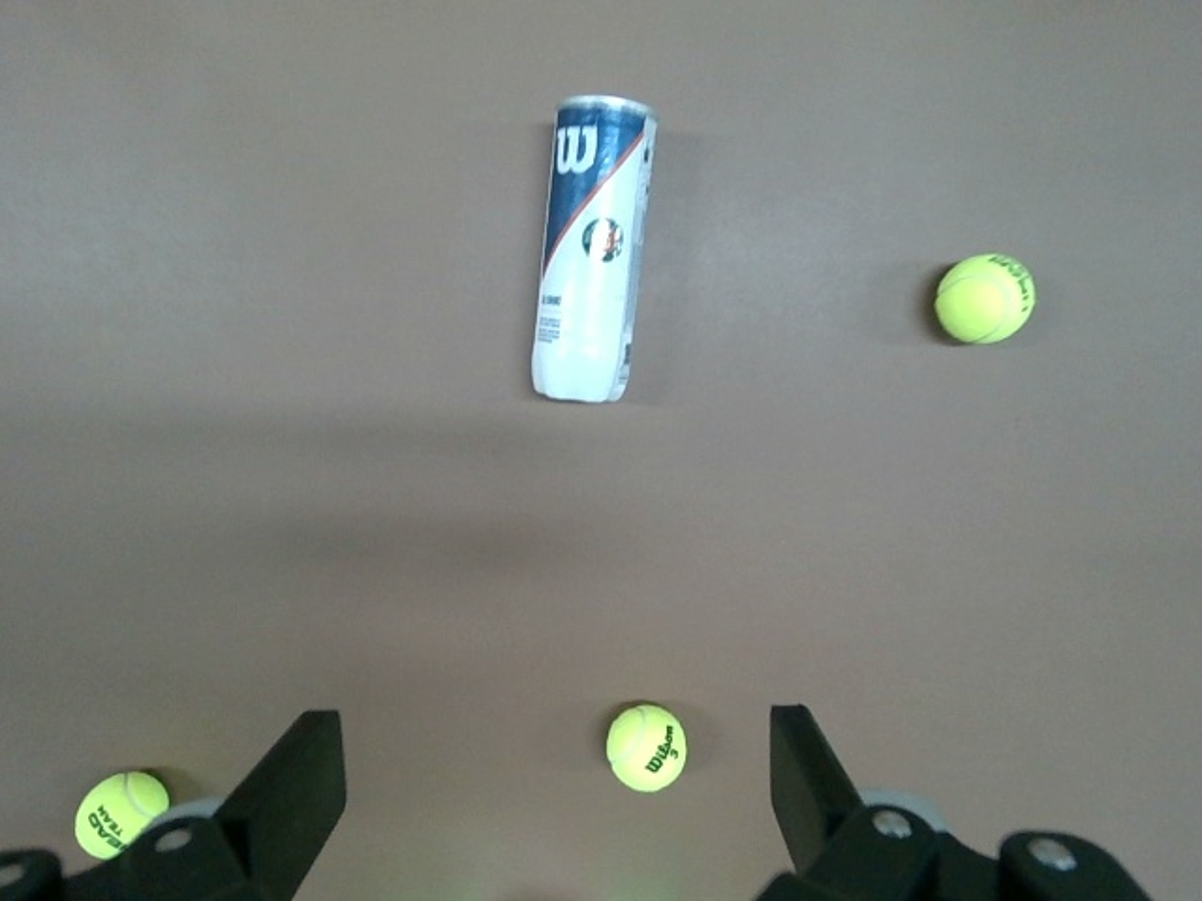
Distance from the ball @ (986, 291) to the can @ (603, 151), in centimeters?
30.0

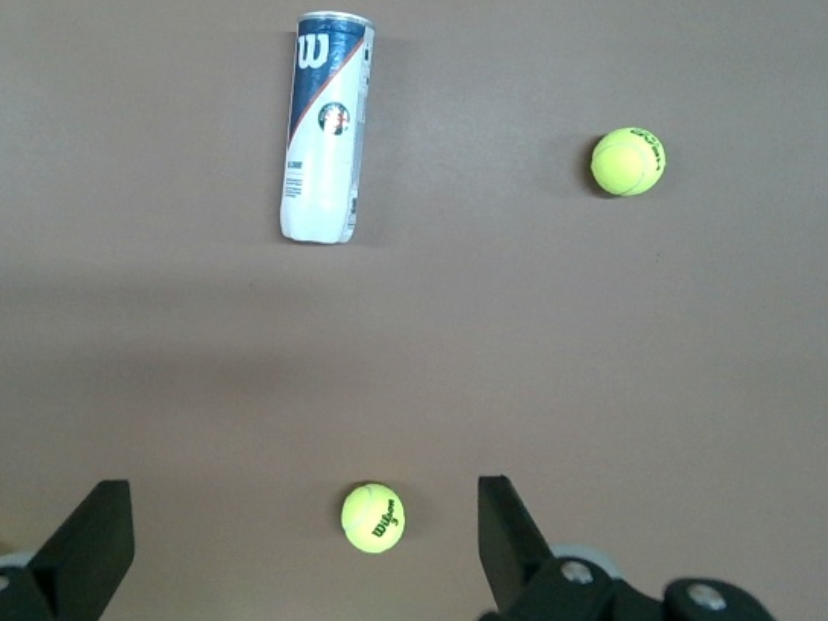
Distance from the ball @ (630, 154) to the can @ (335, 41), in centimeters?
30.3

